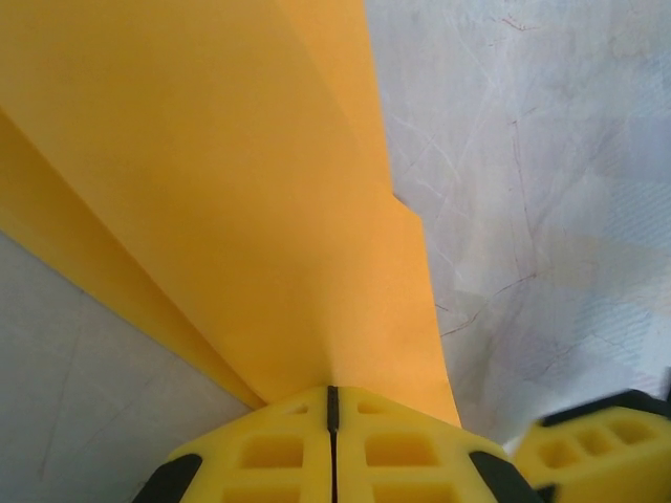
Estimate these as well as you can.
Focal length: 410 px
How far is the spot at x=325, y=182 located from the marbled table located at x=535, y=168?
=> approx. 8.3 cm
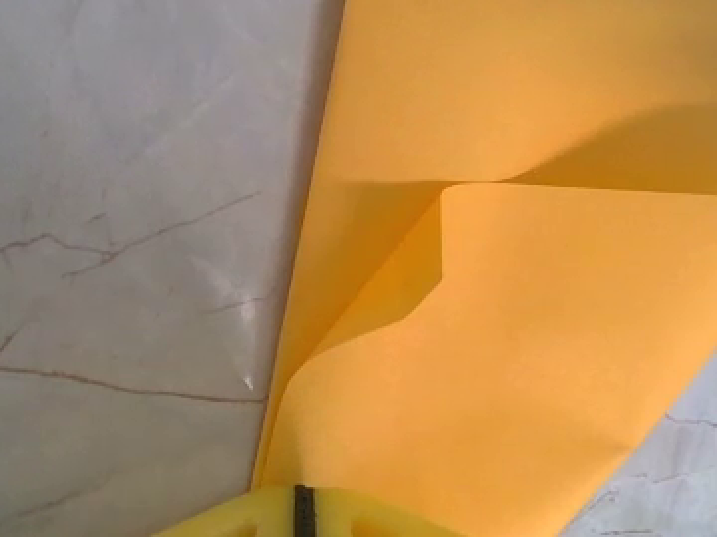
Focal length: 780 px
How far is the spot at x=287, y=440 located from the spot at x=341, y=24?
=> approx. 4.6 cm
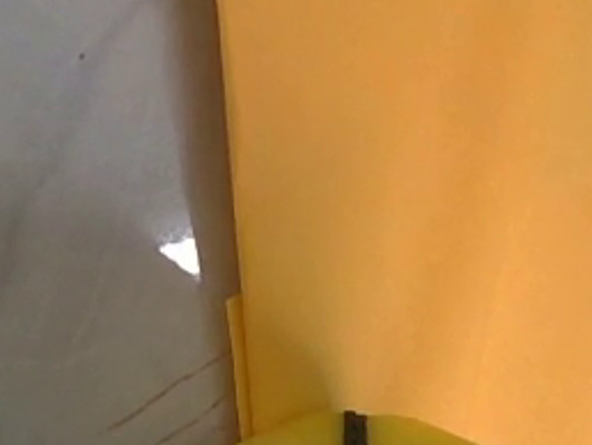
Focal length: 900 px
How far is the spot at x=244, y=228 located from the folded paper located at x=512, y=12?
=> approx. 3.9 cm
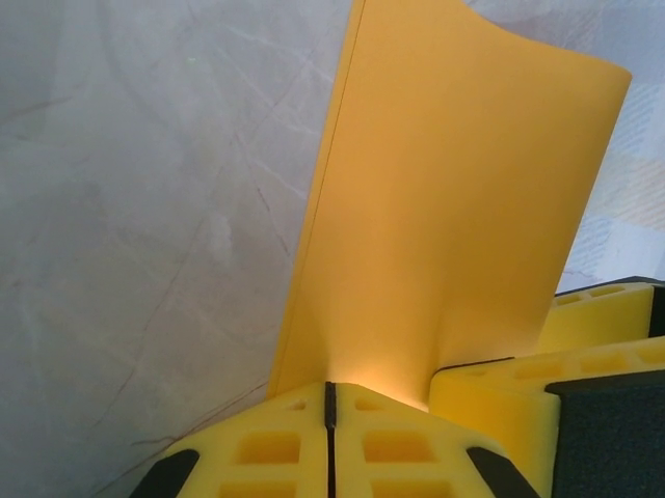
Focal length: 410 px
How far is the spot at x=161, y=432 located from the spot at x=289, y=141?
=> approx. 5.2 cm
